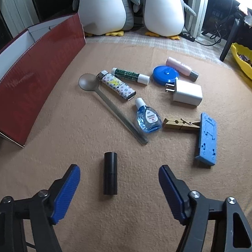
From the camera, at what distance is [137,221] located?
0.443 ft

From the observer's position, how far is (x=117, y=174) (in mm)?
164

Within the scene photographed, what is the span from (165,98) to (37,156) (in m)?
0.228

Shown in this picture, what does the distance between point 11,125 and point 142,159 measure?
197 millimetres

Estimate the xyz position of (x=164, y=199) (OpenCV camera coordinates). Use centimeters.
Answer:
(4.9, 9.1, 14.7)

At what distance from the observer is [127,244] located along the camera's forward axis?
119 mm

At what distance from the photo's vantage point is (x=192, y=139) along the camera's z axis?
185 mm

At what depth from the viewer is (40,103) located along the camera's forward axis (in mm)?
208

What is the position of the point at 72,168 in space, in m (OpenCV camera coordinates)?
(-0.043, 0.034, 0.099)

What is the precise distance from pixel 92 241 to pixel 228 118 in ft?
0.966

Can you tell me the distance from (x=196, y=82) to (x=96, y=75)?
0.666 ft

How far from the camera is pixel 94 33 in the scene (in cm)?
34.0

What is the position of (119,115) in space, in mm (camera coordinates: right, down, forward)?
(-10, -16, 204)

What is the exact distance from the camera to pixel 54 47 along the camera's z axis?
0.206 meters

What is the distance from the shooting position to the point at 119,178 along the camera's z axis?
0.162 metres

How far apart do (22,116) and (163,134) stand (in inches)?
8.62

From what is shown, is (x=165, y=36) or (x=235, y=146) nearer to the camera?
(x=235, y=146)

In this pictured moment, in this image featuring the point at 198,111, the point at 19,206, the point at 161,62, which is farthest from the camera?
the point at 161,62

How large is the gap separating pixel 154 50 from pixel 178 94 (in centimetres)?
16.6

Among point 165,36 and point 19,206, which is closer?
point 19,206

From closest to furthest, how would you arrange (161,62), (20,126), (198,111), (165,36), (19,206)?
1. (19,206)
2. (20,126)
3. (198,111)
4. (161,62)
5. (165,36)

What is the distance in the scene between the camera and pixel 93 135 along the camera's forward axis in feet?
0.625

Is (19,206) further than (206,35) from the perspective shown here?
No
